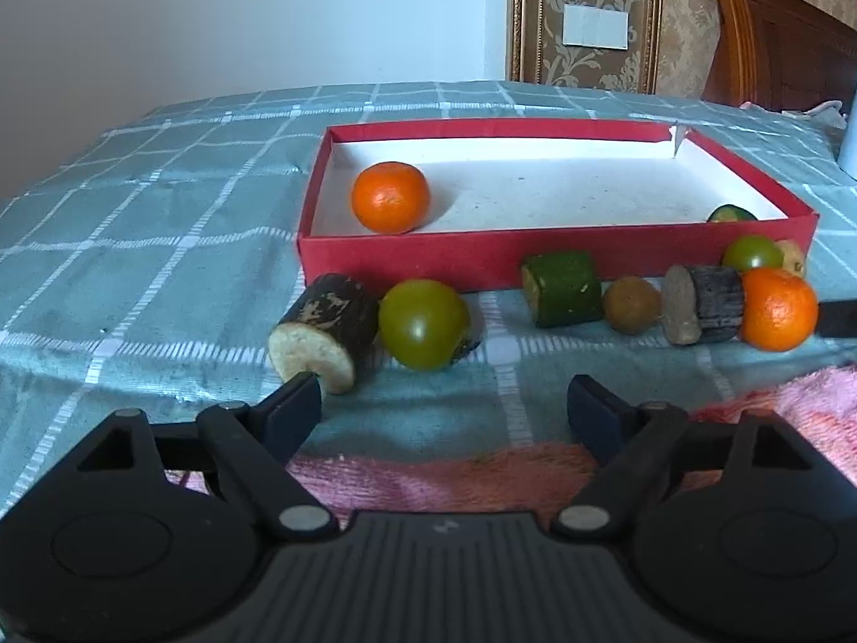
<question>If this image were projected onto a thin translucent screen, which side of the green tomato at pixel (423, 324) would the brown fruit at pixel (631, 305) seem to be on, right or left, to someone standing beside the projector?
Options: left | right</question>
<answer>right</answer>
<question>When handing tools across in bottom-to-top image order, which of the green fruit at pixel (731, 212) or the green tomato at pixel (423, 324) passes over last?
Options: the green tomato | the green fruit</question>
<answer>the green fruit</answer>
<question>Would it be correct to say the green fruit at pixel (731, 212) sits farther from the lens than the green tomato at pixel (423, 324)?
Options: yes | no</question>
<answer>yes</answer>
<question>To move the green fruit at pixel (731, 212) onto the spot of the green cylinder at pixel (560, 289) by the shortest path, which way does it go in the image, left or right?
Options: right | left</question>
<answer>left</answer>
